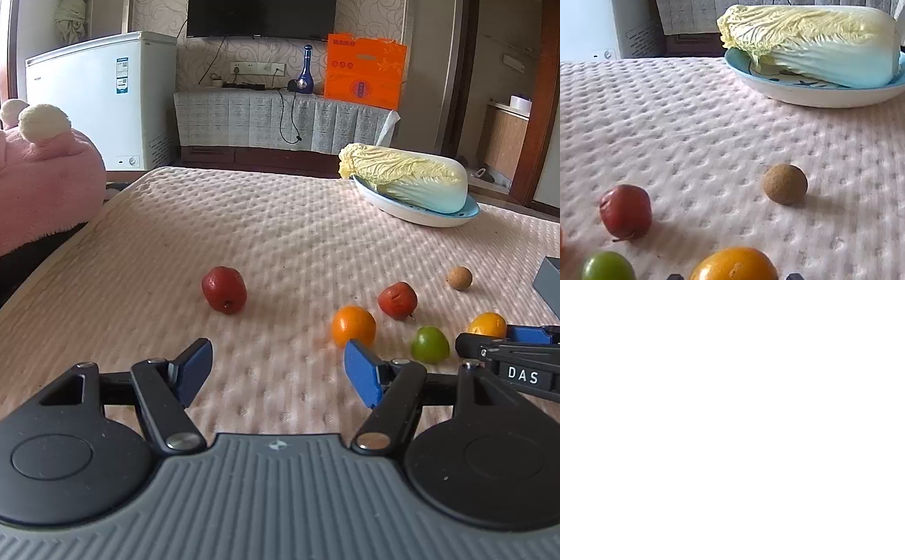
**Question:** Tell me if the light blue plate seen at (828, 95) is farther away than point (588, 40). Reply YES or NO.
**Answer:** NO

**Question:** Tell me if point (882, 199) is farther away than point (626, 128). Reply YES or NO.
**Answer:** NO

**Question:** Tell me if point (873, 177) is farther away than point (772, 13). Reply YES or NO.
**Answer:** NO

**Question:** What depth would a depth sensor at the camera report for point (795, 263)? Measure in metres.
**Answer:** 0.178 m.

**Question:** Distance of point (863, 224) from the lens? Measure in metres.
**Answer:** It's about 0.199 m away.

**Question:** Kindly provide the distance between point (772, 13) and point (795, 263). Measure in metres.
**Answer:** Roughly 0.275 m in a straight line.

